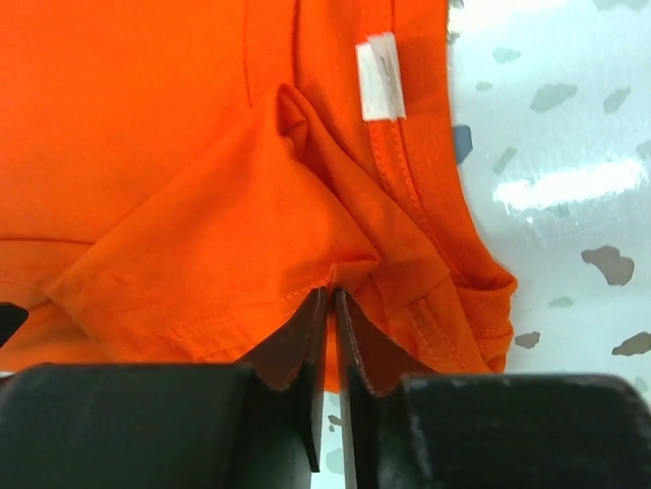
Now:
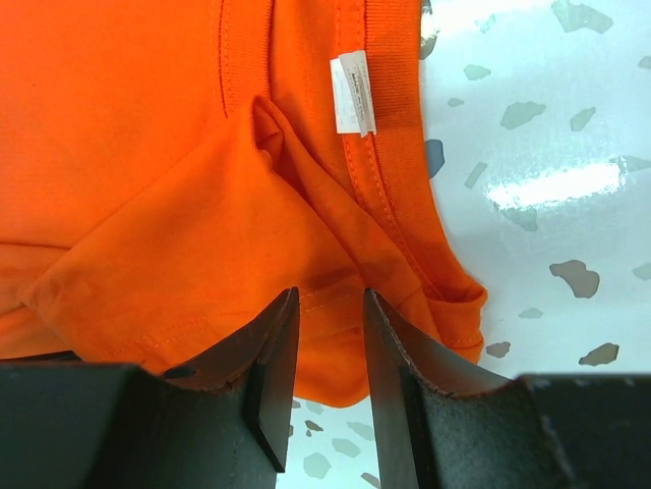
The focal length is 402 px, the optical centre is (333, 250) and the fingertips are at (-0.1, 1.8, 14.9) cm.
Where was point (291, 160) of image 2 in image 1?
[316, 148]
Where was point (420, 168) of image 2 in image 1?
[447, 154]
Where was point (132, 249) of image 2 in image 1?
[156, 241]
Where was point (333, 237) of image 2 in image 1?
[357, 227]
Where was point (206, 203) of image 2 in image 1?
[230, 193]
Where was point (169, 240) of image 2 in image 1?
[193, 232]
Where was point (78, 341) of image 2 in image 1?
[102, 335]
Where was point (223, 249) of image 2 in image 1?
[247, 239]
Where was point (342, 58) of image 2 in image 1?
[371, 42]
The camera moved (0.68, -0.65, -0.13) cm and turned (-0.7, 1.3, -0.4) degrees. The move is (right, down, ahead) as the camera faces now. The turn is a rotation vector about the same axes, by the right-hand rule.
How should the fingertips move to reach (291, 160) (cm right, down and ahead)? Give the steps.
Match in image 1: (316, 148)
Lens distortion: small
Without the rotation = (316, 148) rotated by (0.7, -1.3, 0.4) degrees = (308, 142)
Shift in y = 142 - 160 = -18 px
Pixels from centre = 142 - 250 = -108 px
Depth = (focal length × move down - pixels from centre × move ahead) / shift = (402 × (-0.65) - (-108) × (-0.13)) / (-18) = (-261.3 - 14.04) / (-18) = -275.34 / (-18) = 15.3 cm
Right of the camera = (x - centre x) × depth / focal length = (291 - 333) × 15.3 / 402 = -1.6 cm
Down from the camera = (y - centre y) × depth / focal length = (160 - 250) × 15.3 / 402 = -3.4 cm
From the fingertips = (right, down, depth) - fingertips = (-1.6, -3.4, 15.3) - (-0.1, 1.8, 14.9) = (-1.5, -5.2, 0.4) cm
Between the fingers? no
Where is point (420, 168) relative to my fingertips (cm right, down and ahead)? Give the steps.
Match in image 1: (447, 154)
Lens distortion: small
Without the rotation = (447, 154) rotated by (0.7, -1.3, 0.4) degrees = (438, 150)
Shift in x = 438 - 420 = 18 px
Pixels from centre = 438 - 333 = 105 px
Depth = (focal length × move right - pixels from centre × move ahead) / shift = (402 × 0.68 - 105 × (-0.13)) / 18 = (273.36 - (-13.65)) / 18 = 287.01 / 18 = 15.9 cm
Right of the camera = (x - centre x) × depth / focal length = (420 - 333) × 15.9 / 402 = 3.4 cm
Down from the camera = (y - centre y) × depth / focal length = (168 - 250) × 15.9 / 402 = -3.2 cm
From the fingertips = (right, down, depth) - fingertips = (3.4, -3.2, 15.9) - (-0.1, 1.8, 14.9) = (3.5, -5.0, 1.0) cm
Between the fingers? no
